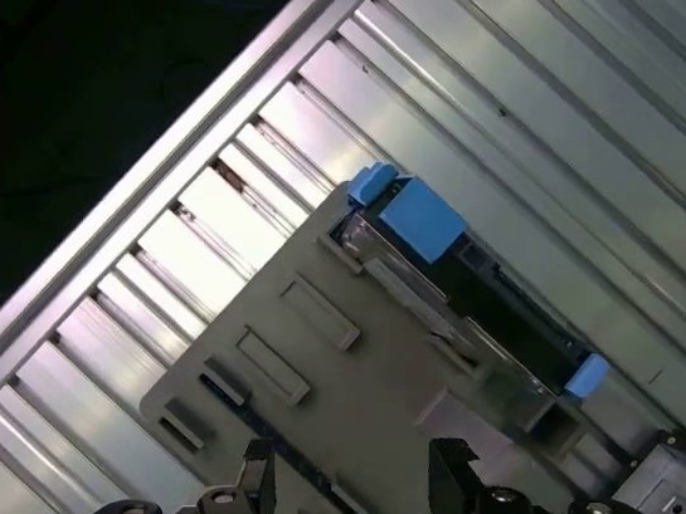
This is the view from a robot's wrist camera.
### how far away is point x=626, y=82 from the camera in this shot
Somewhere near 35.3 cm.

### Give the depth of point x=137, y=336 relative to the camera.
It's about 32.7 cm away.

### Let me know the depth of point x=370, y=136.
Roughly 34.3 cm from the viewpoint.

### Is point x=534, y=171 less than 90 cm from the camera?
yep

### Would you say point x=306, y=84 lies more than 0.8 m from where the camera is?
nope

